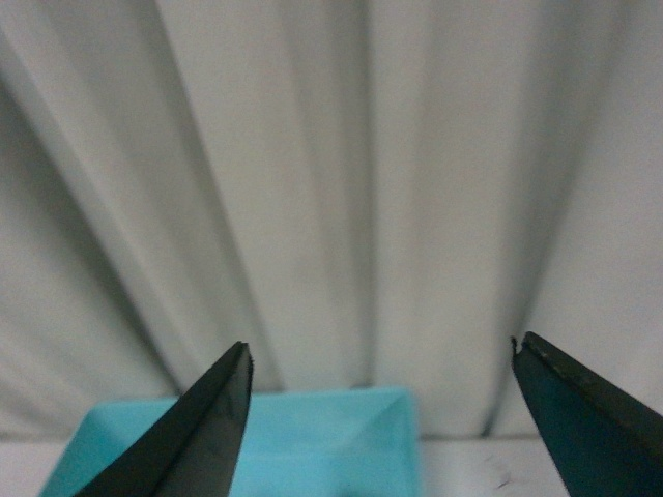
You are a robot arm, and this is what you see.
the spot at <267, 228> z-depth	24.3 cm
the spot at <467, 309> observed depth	29.5 cm
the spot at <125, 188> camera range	22.6 cm
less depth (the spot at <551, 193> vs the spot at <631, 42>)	the spot at <631, 42>
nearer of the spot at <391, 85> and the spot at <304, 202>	the spot at <391, 85>
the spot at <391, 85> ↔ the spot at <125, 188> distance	15.1 cm
